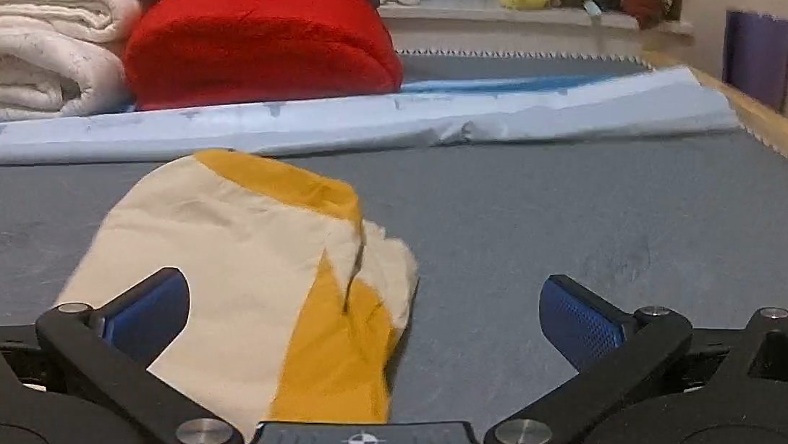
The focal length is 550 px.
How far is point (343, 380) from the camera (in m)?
0.376
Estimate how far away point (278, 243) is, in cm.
53.3
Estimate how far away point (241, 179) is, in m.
0.605
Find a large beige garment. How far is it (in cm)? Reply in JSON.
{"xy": [299, 291], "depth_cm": 47.2}
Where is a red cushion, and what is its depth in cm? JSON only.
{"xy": [202, 46], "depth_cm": 106.0}
